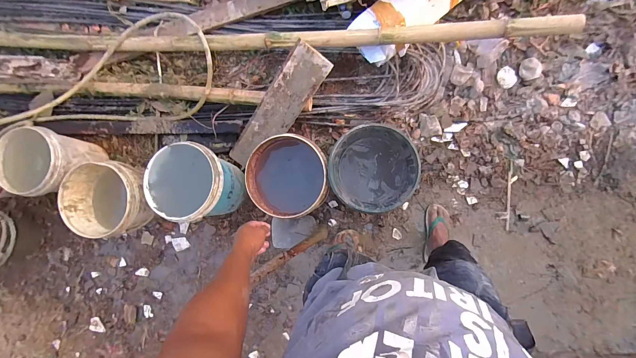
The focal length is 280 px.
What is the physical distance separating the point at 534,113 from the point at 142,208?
1717 millimetres

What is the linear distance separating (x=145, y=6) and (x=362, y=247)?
163.1cm

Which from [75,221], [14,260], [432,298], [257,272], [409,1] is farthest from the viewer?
[14,260]

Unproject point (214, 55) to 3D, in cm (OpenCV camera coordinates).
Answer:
(-52.7, -62.4, 142.6)

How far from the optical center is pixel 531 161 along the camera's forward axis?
3.914ft

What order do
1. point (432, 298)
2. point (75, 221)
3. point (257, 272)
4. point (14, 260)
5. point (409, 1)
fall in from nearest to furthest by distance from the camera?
point (432, 298), point (257, 272), point (409, 1), point (75, 221), point (14, 260)

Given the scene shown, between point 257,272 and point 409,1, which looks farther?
point 409,1

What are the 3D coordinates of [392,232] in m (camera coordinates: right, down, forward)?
(0.341, 0.245, 1.290)

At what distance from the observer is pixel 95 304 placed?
4.855 feet

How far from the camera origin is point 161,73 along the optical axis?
1.42 meters

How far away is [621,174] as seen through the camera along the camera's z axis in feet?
3.70

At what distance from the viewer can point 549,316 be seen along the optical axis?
3.824 feet

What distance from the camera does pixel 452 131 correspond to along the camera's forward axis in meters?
1.25

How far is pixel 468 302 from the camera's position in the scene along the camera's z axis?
0.34 m

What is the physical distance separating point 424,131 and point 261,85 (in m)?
0.81

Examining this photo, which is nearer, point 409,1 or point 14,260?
point 409,1

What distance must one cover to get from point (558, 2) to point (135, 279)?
7.677 feet

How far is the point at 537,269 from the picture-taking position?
1.20 m

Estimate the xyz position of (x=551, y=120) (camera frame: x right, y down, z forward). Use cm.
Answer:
(98.1, -24.4, 118.0)

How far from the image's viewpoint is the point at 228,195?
3.969 feet

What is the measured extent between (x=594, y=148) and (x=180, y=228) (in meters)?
1.90

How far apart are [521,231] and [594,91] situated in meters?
0.64

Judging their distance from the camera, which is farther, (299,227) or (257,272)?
(299,227)
